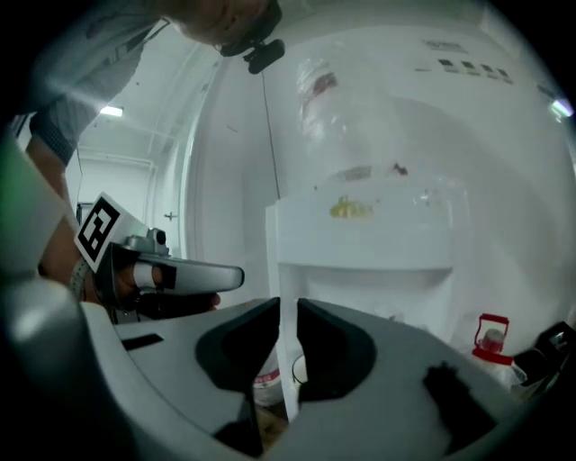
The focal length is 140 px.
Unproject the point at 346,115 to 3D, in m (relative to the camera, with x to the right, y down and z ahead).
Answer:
(0.100, -0.200, 0.185)

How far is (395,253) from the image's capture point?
4.96 inches

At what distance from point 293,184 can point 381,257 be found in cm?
43.3

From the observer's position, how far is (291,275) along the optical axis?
0.23m

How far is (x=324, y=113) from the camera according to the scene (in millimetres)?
210

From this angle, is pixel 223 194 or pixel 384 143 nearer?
pixel 384 143

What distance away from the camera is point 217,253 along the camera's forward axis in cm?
58.5

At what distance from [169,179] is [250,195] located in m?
2.61

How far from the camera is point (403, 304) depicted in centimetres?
14.0

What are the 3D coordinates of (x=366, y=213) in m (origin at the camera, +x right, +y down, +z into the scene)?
(0.090, -0.019, 0.144)

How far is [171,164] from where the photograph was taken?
2.10 meters

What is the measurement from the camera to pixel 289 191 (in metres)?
0.52

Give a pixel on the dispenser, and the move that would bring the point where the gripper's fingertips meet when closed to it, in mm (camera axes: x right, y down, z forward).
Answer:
(360, 242), offset (91, -39, 42)

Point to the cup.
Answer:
[296, 370]

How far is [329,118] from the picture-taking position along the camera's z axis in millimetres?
205

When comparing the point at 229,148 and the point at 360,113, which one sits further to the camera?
the point at 229,148

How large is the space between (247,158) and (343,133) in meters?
0.63

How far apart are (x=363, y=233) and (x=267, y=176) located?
0.54 metres

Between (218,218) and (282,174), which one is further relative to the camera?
(218,218)
